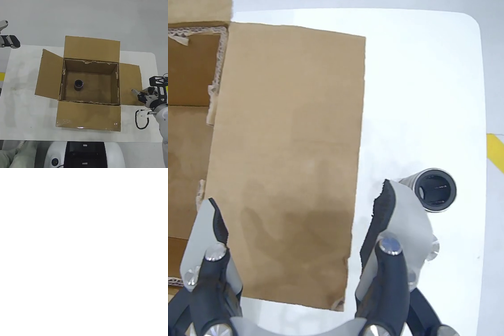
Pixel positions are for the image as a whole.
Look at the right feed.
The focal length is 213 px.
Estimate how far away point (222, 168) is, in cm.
17.0
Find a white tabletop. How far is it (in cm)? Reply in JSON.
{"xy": [421, 79], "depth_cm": 31.7}
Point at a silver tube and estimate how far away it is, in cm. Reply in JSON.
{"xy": [433, 187], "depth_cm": 26.3}
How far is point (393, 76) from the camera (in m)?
0.324
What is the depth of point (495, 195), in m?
0.830
